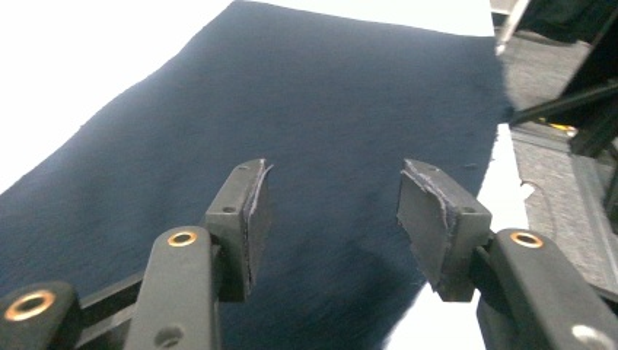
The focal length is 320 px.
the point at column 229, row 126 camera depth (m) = 0.22
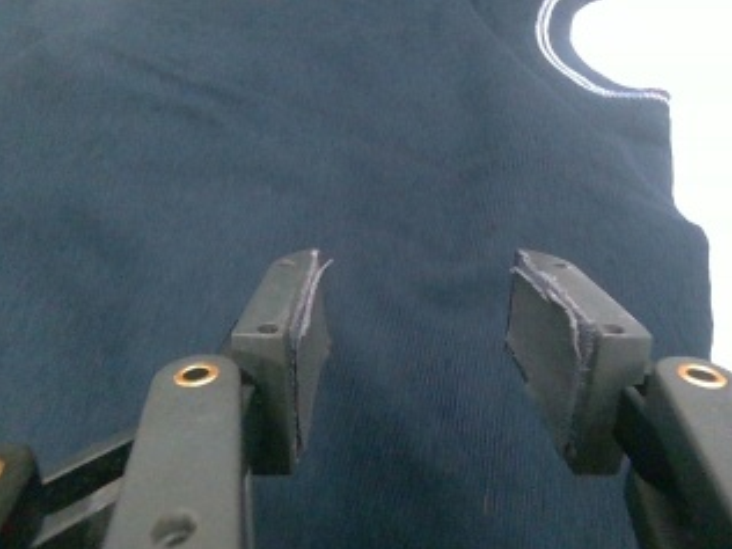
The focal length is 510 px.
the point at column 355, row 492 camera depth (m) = 0.14
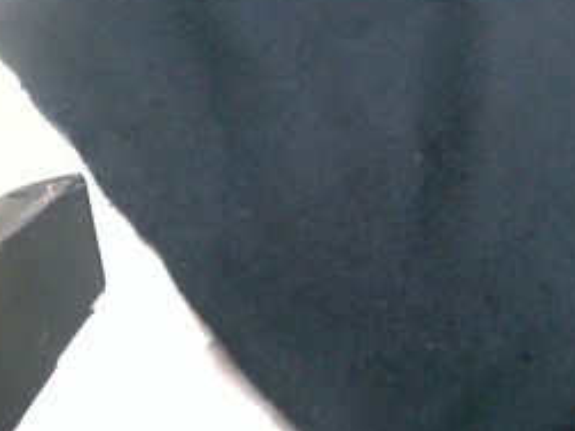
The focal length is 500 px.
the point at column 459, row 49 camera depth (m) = 0.20
